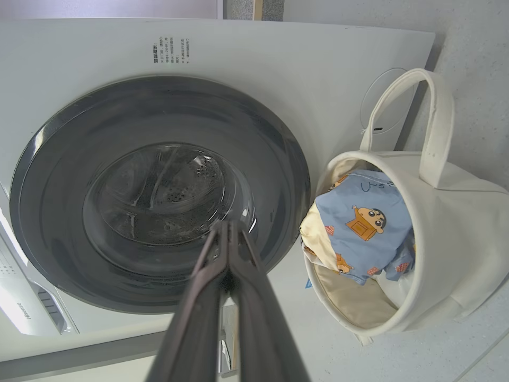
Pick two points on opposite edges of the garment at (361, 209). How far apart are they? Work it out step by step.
True size ~ 15.6 cm
Opposite edges: (350, 173), (381, 269)
Apparent size = sqrt((381 - 350)**2 + (269 - 173)**2) = 101 px
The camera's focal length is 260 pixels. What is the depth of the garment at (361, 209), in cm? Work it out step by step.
Depth = focal length * true size / apparent size = 260 * 15.6 / 101 = 40.2 cm
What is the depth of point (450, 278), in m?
0.313
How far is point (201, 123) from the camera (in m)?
0.361
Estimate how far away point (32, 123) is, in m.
0.348
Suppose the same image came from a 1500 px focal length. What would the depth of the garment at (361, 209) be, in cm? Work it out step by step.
Depth = focal length * true size / apparent size = 1500 * 15.6 / 101 = 231.7 cm
